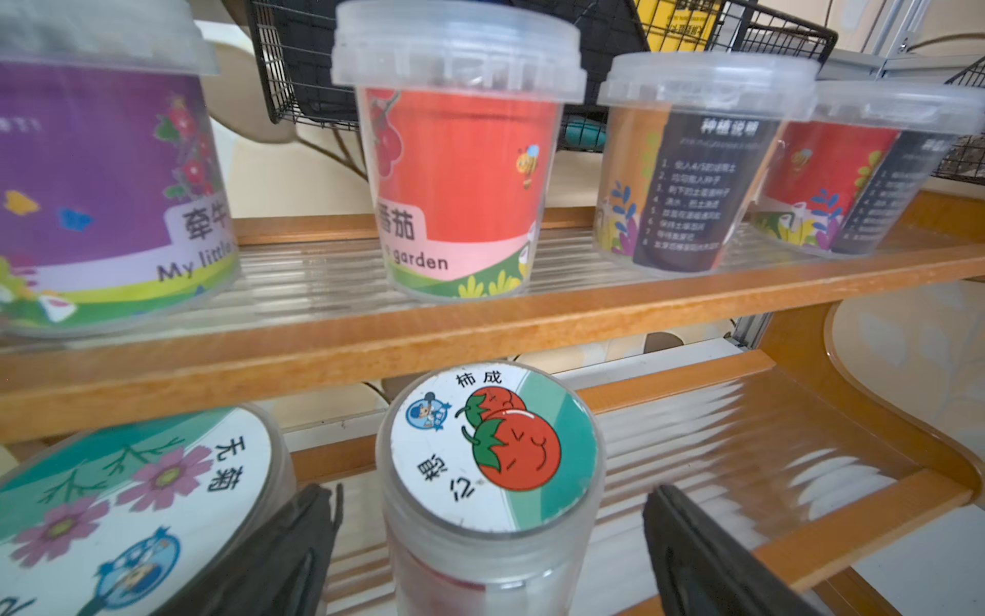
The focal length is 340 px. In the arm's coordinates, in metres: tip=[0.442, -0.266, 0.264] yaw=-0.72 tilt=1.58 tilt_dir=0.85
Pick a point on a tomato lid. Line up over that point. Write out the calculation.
Tomato lid: pixel (490, 454)
Where the gripper would land: (489, 525)
Gap right in the picture ≈ 0.000 m
Gap up in the picture ≈ 0.023 m
Picture right, in the arm's axes = (cos(yaw), sin(yaw)) = (cos(-0.72), sin(-0.72)) = (0.752, -0.659)
Picture up, in the arm's axes = (-sin(yaw), cos(yaw)) = (0.659, 0.752)
Move = gap right * picture right + gap up * picture up = 0.000 * (0.752, -0.659) + 0.023 * (0.659, 0.752) = (0.015, 0.017) m
Goal = tip + move = (0.442, -0.266) + (0.015, 0.017) = (0.457, -0.249) m
Distance to move = sqrt(0.015^2 + 0.017^2) = 0.023 m
Lined up to begin with (within 0.02 m)? 0.023 >= 0.02, so no
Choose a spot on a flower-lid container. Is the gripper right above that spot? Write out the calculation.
Flower-lid container: pixel (134, 507)
Where the gripper would land: (489, 525)
Gap right in the picture ≈ -0.101 m
Gap up in the picture ≈ 0.002 m
Picture right, in the arm's axes = (cos(yaw), sin(yaw)) = (cos(-0.72), sin(-0.72)) = (0.752, -0.659)
Picture up, in the arm's axes = (-sin(yaw), cos(yaw)) = (0.659, 0.752)
Move = gap right * picture right + gap up * picture up = -0.101 * (0.752, -0.659) + 0.002 * (0.659, 0.752) = (-0.075, 0.068) m
Goal = tip + move = (0.442, -0.266) + (-0.075, 0.068) = (0.367, -0.198) m
Distance to move = sqrt((-0.075)^2 + 0.068^2) = 0.101 m
Lined up (within 0.02 m)? 0.101 >= 0.02, so no
